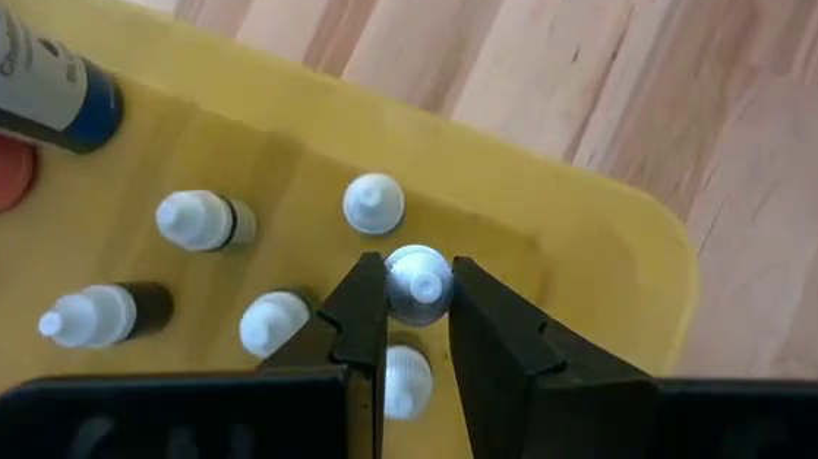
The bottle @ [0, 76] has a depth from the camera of five inches.
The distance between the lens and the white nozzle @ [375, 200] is five inches.
